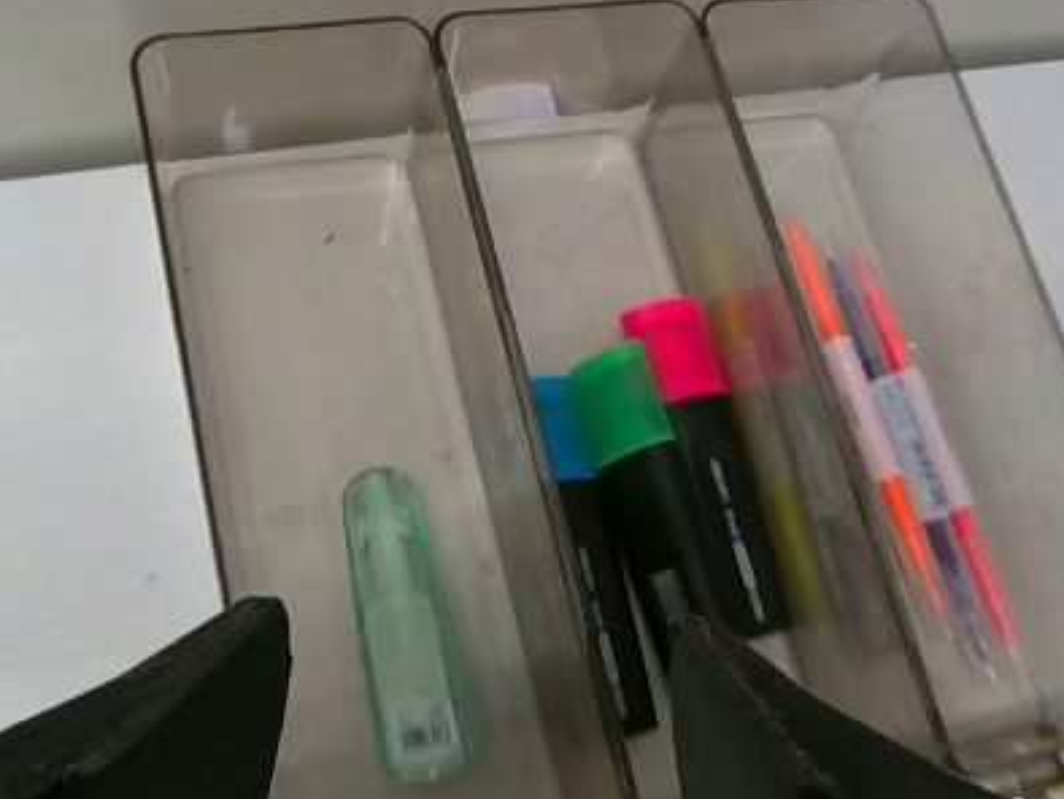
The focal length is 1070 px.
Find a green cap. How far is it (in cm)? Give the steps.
Location: (614, 390)
Edge pixels: (602, 352), (635, 452)
Apparent size = √((635 − 602)² + (452 − 352)²) = 105 px
Physical size ≈ 3.1 cm
Distance from the camera = focal length × physical size ÷ apparent size = 1070 × 3.1 ÷ 105 = 31.6 cm
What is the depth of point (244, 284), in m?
0.317
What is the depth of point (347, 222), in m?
0.329
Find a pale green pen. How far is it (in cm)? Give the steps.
Location: (428, 735)
Edge pixels: (367, 470), (438, 778)
Apparent size = √((438 − 367)² + (778 − 470)²) = 316 px
Physical size ≈ 8.8 cm
Distance from the camera = focal length × physical size ÷ apparent size = 1070 × 8.8 ÷ 316 = 29.8 cm
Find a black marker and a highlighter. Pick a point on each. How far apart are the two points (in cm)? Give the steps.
Black marker: at (644, 489), depth ≈ 30.1 cm
Highlighter: at (668, 327), depth ≈ 31.8 cm
Offset in the image plane ≈ 5.0 cm
Depth offset = 31.8 − 30.1 = 1.7 cm
Distance = √(offset in the image plane² + depth offset²) = √(5.0² + 1.7²) = 5.3 cm
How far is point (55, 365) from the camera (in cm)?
30.0
